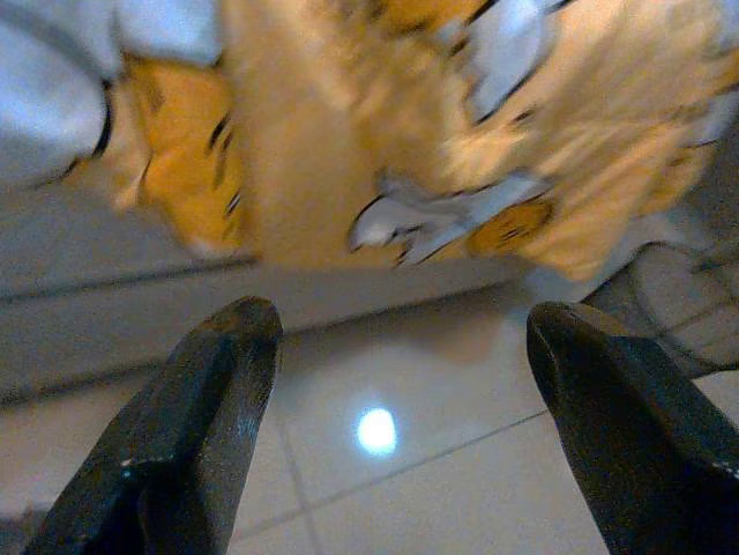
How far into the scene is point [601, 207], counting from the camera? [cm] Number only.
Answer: 63
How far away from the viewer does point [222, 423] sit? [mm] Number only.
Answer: 68
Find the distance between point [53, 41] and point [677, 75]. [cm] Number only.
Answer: 59
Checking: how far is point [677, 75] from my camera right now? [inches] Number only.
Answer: 20
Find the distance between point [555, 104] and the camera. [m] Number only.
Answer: 0.44
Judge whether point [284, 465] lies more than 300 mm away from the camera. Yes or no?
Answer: yes
